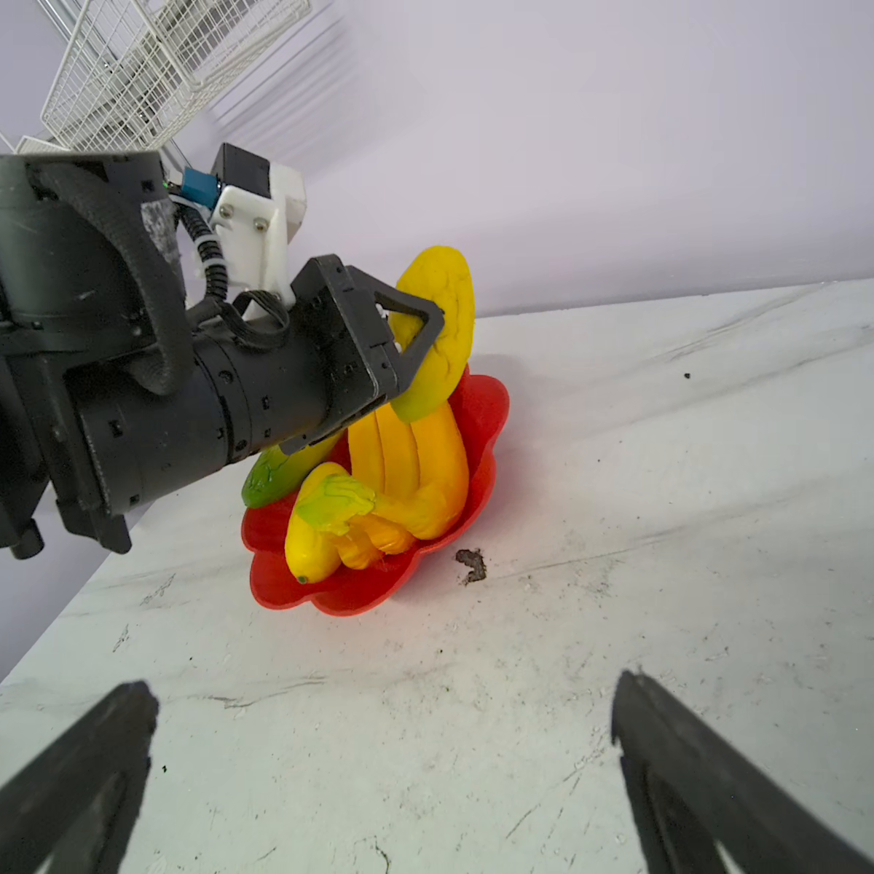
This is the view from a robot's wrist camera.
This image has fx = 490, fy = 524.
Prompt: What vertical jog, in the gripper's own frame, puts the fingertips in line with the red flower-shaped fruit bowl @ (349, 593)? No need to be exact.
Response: 7 inches down

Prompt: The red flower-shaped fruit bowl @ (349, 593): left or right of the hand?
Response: Left

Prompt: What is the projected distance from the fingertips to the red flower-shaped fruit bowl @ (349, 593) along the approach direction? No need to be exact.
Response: 8 inches

